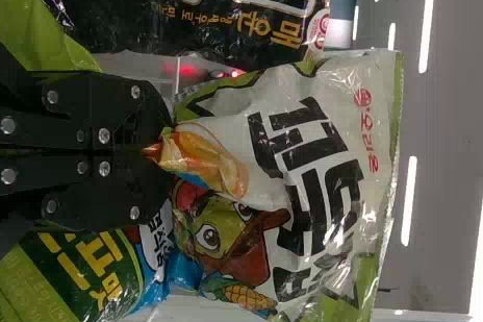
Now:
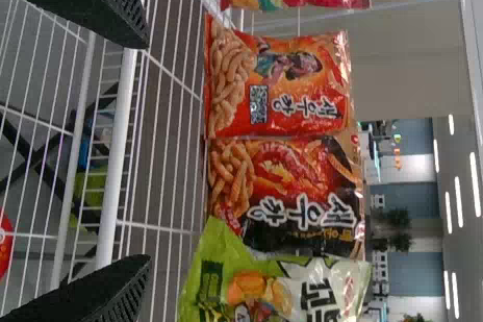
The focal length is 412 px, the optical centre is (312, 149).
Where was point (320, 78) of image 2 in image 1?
out of view
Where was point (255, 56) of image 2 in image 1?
out of view
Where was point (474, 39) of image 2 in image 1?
out of view
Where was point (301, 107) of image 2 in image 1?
out of view
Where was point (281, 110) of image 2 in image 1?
out of view
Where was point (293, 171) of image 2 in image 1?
out of view
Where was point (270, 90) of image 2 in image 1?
out of view
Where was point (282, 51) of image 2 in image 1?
out of view
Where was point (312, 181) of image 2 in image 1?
out of view
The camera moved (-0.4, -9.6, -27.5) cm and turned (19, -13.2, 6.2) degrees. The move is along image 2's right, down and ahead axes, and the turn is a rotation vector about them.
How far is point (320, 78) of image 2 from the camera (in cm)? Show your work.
Same point in image 1: out of view, so can't triangulate
Estimated depth ≈ 56.4 cm
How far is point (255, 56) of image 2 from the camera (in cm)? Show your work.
Same point in image 1: out of view, so can't triangulate
Estimated depth ≈ 53.8 cm
